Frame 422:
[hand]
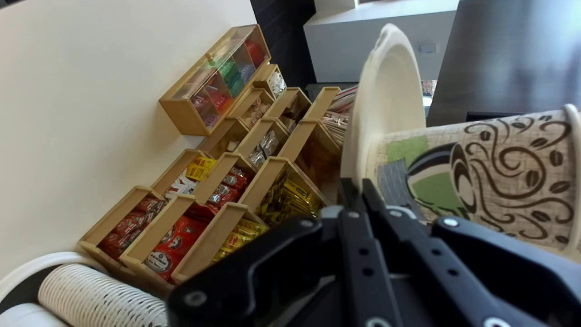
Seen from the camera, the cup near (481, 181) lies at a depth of 18.5 cm.
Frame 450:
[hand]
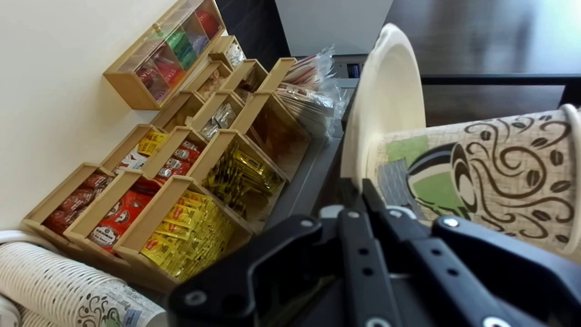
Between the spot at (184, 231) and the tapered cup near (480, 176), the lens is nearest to the tapered cup near (480, 176).
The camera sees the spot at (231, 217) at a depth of 66.1 cm.
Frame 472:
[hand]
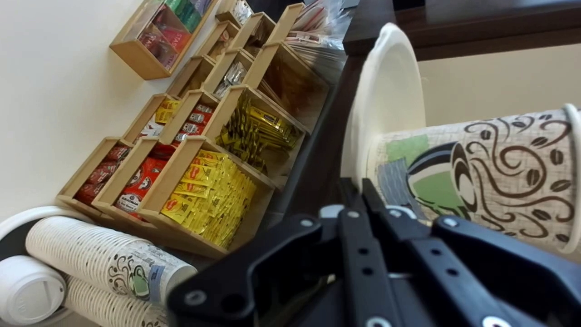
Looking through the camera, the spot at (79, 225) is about 58.5 cm away.
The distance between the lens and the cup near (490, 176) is 17.6 cm.
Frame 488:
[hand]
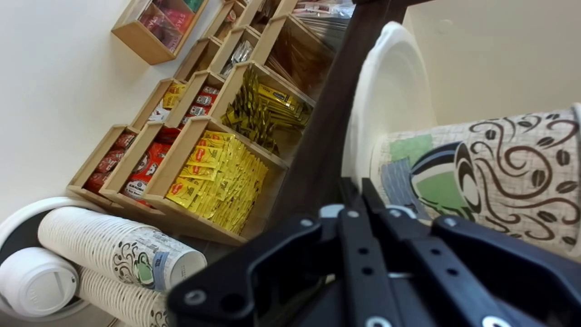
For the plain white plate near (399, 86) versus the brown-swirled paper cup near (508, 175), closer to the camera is the brown-swirled paper cup.
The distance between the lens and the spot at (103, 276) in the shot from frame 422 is 58.1 cm.
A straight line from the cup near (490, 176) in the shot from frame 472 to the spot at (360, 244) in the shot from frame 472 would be 11.3 cm long.
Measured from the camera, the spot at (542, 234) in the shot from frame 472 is 16.7 cm away.
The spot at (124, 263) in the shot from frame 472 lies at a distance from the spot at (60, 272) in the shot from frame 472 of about 24.5 cm.
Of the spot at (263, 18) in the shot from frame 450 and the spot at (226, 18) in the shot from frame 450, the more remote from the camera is the spot at (263, 18) in the shot from frame 450.
